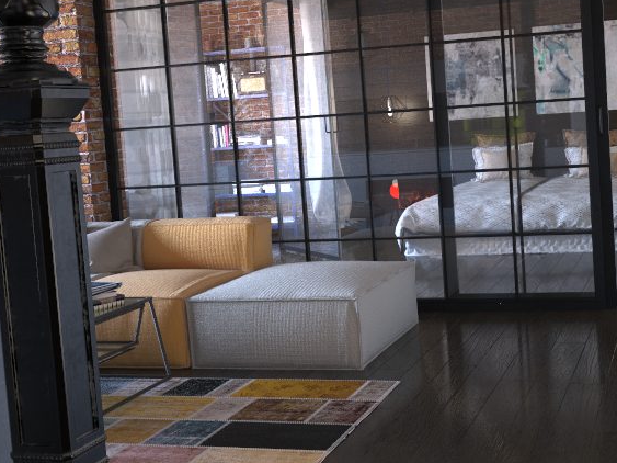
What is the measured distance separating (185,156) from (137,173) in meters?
0.36

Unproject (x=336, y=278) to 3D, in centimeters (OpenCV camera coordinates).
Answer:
(14, 23, 480)

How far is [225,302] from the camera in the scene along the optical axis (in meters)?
4.73

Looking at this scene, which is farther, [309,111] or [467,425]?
[309,111]

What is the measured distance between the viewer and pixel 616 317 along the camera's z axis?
16.8ft

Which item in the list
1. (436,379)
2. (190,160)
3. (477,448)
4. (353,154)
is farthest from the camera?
(190,160)

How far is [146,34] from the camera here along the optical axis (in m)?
6.18

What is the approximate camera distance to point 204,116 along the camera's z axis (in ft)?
20.0

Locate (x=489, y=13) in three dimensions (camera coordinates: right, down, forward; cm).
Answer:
(102, -123, 537)

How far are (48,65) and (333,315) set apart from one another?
2.58 meters

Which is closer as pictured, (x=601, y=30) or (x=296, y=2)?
(x=601, y=30)

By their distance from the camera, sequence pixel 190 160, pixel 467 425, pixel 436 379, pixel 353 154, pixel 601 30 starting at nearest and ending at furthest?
pixel 467 425
pixel 436 379
pixel 601 30
pixel 353 154
pixel 190 160

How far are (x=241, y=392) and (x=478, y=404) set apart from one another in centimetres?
106

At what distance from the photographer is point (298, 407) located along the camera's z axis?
13.1ft

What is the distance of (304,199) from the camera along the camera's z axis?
5931 millimetres

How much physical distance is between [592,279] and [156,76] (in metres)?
2.96

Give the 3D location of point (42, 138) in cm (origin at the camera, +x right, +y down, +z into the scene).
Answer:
(-56, -20, 210)

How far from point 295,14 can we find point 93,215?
5.87 feet

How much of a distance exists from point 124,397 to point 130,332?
0.55 meters

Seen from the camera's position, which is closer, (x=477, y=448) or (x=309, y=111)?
(x=477, y=448)

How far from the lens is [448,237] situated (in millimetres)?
5617

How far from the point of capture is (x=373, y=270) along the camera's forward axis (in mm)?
5040

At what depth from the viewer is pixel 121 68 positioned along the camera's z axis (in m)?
6.28
